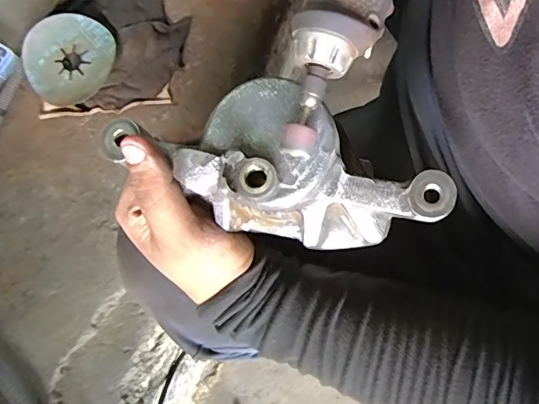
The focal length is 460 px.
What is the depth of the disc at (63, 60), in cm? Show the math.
Edges: (21, 57), (115, 57)
True size ~ 11.3 cm
Apparent size = 115 - 21 = 94 px
Depth = focal length * true size / apparent size = 460 * 11.3 / 94 = 55.3 cm
